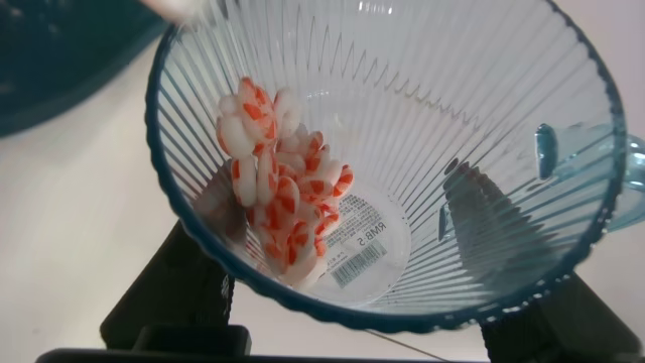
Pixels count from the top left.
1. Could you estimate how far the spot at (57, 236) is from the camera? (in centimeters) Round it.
25 cm
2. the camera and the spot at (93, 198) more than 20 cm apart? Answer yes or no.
Yes
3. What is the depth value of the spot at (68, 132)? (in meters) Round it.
0.22 m
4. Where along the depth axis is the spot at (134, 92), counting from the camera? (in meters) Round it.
0.27 m
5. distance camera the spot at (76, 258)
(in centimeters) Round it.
29 cm
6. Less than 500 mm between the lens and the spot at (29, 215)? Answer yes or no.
Yes
